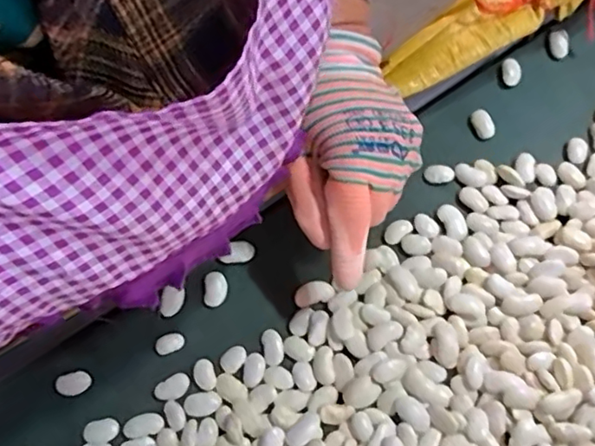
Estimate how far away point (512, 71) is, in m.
0.424
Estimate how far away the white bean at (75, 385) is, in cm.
37.6
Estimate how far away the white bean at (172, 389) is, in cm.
37.4
